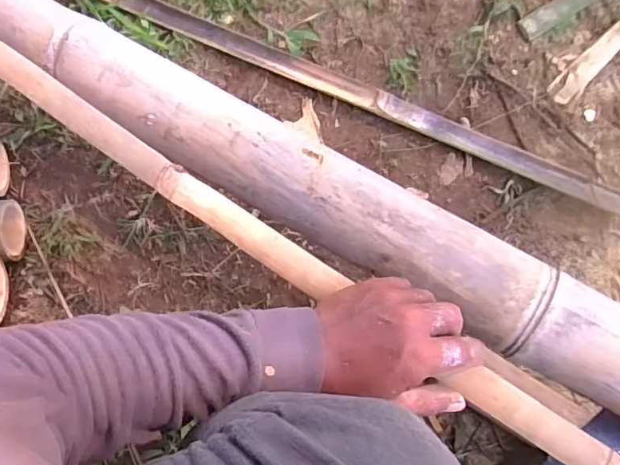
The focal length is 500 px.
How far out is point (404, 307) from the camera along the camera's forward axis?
34.8 cm

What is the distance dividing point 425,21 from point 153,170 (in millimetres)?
546

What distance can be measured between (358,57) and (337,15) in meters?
0.074

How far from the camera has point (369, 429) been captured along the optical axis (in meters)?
0.240

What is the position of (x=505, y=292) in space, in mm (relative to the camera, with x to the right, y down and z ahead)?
(170, 54, 457)

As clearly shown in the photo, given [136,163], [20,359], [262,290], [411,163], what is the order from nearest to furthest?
[20,359]
[136,163]
[262,290]
[411,163]

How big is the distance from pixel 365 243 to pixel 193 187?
172 mm

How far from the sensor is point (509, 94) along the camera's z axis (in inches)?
30.34

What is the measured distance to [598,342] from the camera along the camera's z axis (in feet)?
1.460

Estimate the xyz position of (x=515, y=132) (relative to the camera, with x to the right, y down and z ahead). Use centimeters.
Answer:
(29.3, -14.4, 76.4)

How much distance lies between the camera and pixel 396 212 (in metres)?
0.476

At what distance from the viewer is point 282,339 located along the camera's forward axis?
336 millimetres

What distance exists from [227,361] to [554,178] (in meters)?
0.591

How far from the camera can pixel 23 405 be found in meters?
0.216

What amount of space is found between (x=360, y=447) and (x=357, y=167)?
31.7cm

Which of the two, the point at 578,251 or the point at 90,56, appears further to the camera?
the point at 578,251

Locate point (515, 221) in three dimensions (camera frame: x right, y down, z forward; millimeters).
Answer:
(282, -14, 724)

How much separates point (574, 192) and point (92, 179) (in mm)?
666

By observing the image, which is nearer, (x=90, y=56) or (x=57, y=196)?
(x=90, y=56)

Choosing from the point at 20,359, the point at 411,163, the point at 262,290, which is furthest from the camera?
the point at 411,163

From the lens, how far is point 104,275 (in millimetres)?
624

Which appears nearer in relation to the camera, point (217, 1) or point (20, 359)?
point (20, 359)

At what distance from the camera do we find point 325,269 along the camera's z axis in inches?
16.19
